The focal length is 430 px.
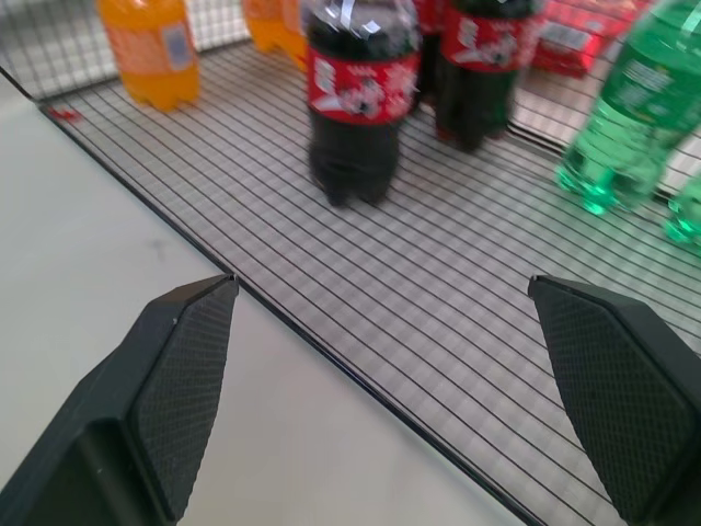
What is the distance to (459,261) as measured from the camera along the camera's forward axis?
269 millimetres

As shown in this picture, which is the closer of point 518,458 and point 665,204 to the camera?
point 518,458

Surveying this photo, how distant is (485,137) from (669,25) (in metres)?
0.130

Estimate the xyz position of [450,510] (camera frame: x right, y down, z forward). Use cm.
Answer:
(4.2, 10.0, 17.2)

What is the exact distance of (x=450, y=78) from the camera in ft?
1.013

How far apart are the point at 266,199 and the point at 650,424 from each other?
0.266 m

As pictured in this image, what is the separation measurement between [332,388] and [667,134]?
240mm

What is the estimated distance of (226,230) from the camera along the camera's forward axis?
0.905ft

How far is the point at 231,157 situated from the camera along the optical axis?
333 mm

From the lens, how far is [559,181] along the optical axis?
314 mm

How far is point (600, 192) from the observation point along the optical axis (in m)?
0.290

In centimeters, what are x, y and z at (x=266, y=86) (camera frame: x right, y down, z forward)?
(-7.5, -16.7, 41.1)

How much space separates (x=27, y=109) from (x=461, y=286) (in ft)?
1.268

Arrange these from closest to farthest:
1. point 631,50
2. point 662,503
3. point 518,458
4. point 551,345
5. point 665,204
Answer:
point 662,503, point 551,345, point 518,458, point 631,50, point 665,204

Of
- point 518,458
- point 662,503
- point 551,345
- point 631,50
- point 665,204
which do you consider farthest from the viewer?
point 665,204

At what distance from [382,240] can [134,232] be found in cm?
15.7

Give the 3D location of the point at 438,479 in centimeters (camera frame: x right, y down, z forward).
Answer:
(3.9, 9.2, 18.0)

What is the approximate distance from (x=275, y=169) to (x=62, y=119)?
0.190 metres

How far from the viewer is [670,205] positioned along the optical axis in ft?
0.931

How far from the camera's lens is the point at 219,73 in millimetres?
420

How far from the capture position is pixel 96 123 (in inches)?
14.04

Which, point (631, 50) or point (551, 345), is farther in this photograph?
point (631, 50)

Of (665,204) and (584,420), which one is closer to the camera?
(584,420)
